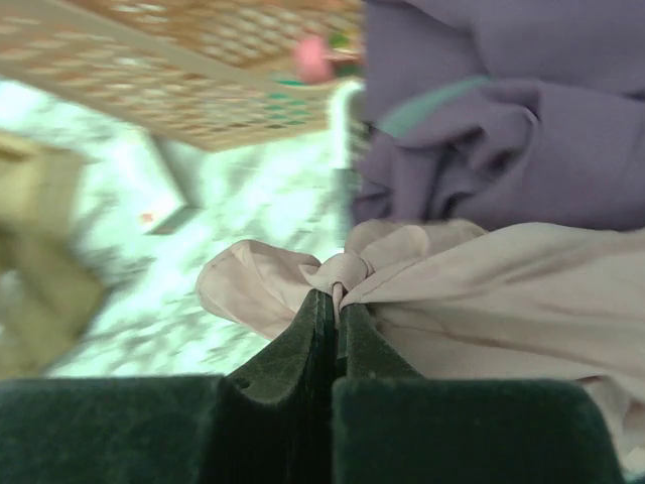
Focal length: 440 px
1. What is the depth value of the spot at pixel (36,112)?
about 584 millimeters
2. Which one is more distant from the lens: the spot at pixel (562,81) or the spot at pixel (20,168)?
the spot at pixel (20,168)
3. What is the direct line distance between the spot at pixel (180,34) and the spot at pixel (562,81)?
about 284 millimeters
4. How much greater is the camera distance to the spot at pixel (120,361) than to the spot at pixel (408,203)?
about 232 millimeters
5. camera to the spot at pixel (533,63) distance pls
about 249 millimeters
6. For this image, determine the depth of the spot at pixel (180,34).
about 355 millimeters
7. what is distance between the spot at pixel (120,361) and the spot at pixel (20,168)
about 282 millimeters
